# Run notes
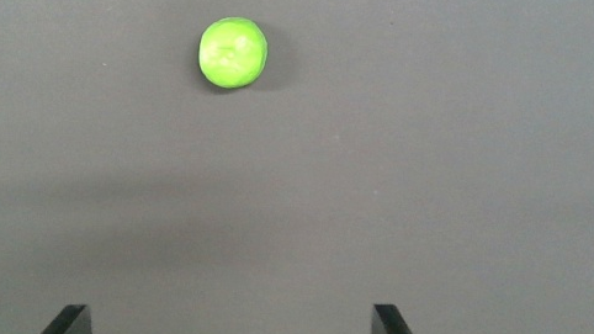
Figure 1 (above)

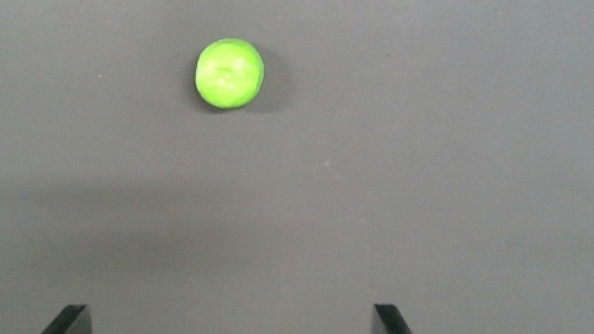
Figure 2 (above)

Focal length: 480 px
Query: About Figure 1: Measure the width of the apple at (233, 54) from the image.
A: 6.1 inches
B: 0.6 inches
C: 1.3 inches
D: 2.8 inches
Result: D
